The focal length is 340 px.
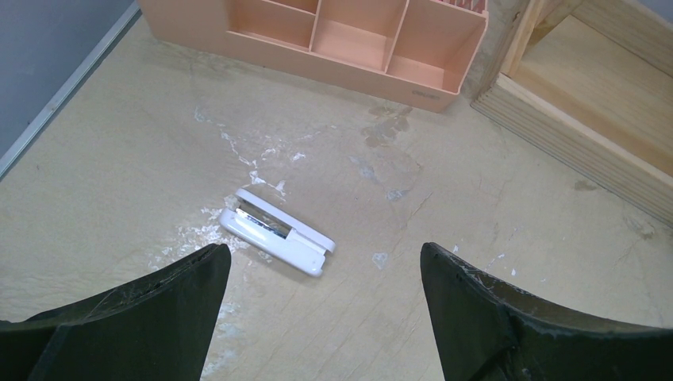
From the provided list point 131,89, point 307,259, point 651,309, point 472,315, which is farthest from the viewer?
point 651,309

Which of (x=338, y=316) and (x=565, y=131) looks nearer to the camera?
(x=338, y=316)

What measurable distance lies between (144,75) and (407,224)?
1.013 ft

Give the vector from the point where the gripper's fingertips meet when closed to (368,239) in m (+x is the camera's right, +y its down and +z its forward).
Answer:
(0.035, 0.021, 0.198)

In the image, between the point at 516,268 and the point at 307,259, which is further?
the point at 516,268

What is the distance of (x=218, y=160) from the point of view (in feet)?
1.101

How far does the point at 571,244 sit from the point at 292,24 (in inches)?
15.45

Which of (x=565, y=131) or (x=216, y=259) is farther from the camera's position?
(x=565, y=131)

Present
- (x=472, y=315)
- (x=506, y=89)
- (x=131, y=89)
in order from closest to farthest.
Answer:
1. (x=472, y=315)
2. (x=131, y=89)
3. (x=506, y=89)

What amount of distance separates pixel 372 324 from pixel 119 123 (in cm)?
31.1

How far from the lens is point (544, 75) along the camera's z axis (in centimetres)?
44.2

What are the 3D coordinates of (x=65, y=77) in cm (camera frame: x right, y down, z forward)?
(-27.9, -11.8, 34.1)

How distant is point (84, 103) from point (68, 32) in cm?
7.8

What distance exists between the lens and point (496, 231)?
376mm

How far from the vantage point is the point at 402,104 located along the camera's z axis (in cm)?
39.2

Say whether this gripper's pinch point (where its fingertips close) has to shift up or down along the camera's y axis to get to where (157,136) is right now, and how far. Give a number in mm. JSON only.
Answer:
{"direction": "up", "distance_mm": 81}

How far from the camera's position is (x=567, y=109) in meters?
0.434

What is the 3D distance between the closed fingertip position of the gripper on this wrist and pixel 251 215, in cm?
17.1

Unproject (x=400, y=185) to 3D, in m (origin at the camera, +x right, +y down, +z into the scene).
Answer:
(0.063, -0.009, 0.367)

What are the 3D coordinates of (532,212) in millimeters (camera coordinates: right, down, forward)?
(220, 21, 391)

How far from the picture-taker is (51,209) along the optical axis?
0.976 ft

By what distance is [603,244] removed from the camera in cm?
40.0

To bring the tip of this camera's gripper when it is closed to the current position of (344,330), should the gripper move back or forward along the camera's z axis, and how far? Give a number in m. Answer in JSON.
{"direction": "forward", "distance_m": 0.172}

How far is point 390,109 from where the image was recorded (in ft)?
1.270

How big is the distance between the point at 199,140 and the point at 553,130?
382 mm

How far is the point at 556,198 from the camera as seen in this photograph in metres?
0.402

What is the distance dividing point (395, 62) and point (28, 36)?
1.171 ft
